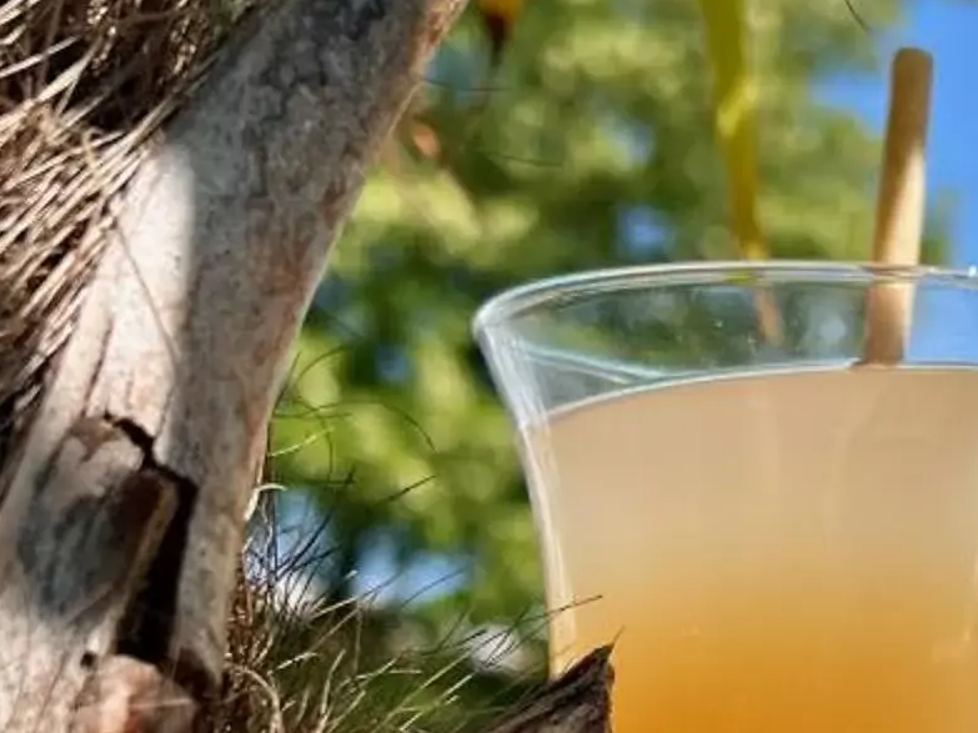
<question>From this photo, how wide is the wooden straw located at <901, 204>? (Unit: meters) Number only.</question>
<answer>0.005</answer>
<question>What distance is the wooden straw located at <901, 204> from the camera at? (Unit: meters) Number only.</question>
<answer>0.384</answer>
